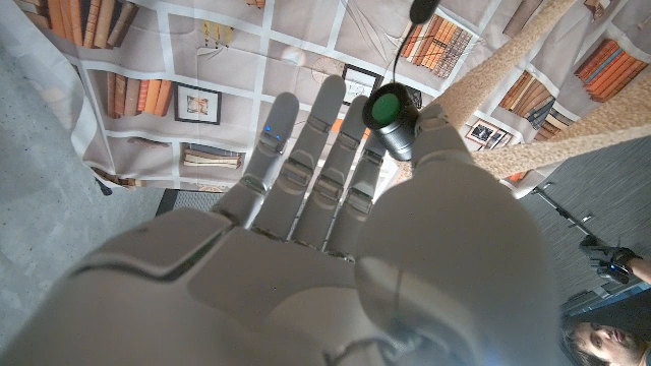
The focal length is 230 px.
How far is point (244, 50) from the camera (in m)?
0.526
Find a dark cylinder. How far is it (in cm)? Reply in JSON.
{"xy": [390, 113], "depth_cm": 12.1}
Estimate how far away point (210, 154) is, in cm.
68.7
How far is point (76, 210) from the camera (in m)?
0.727
